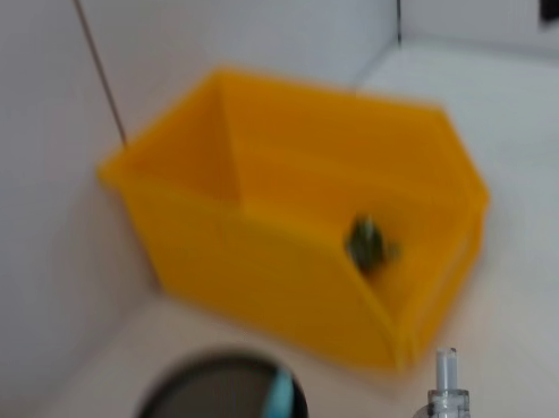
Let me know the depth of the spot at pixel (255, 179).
The camera is 0.552 m from the spot at pixel (255, 179).
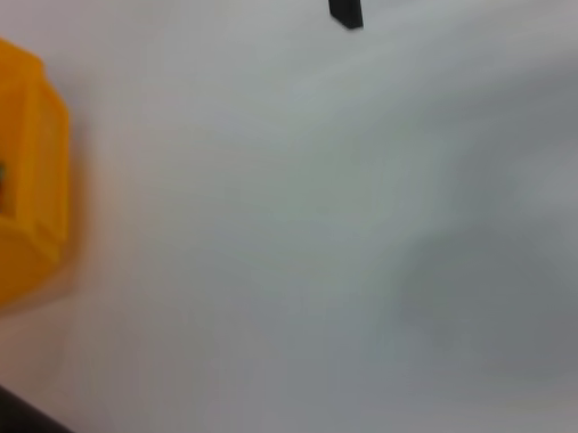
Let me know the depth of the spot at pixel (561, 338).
The camera is 0.284 m from the spot at pixel (561, 338).
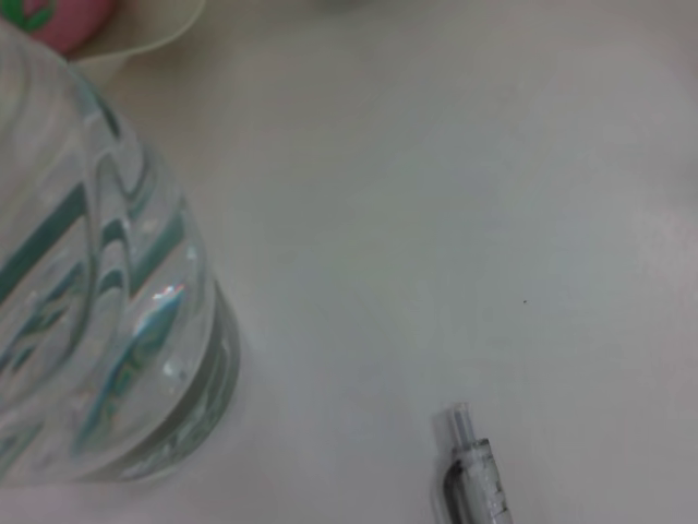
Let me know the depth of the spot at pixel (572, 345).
The camera is 0.202 m from the spot at pixel (572, 345).
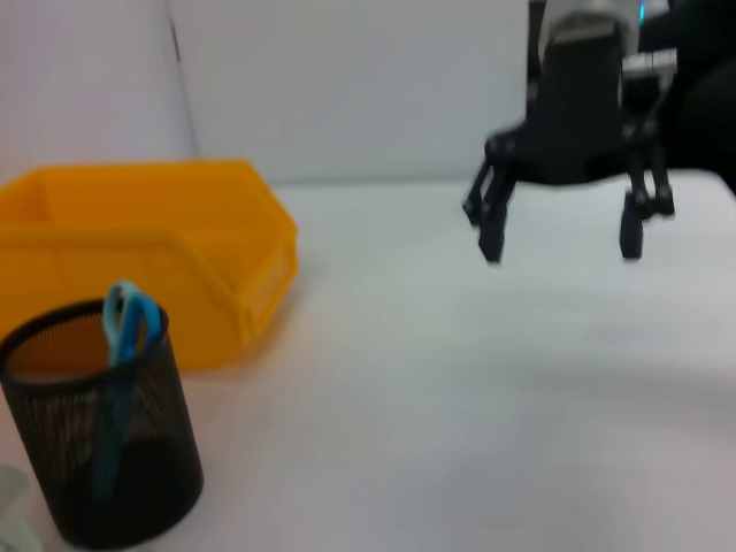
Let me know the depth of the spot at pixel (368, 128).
The camera is 0.814 m from the spot at pixel (368, 128).
